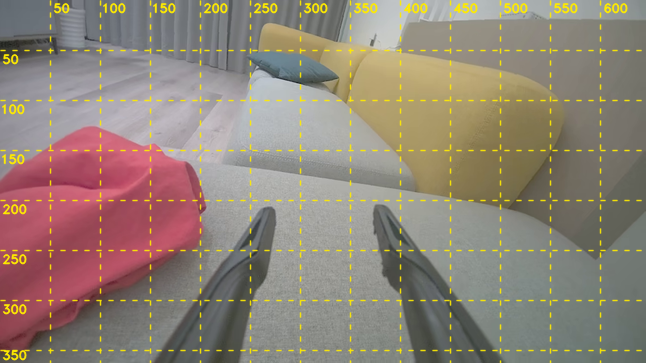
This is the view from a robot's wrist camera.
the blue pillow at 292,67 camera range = 158.5 cm.
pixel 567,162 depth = 68.1 cm.
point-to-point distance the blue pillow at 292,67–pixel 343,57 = 46.7 cm.
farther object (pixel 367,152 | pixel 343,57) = Pixel 343,57.
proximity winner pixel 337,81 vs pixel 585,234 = Pixel 585,234.
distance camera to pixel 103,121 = 121.9 cm.
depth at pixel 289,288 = 24.8 cm.
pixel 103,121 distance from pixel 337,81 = 144.7 cm.
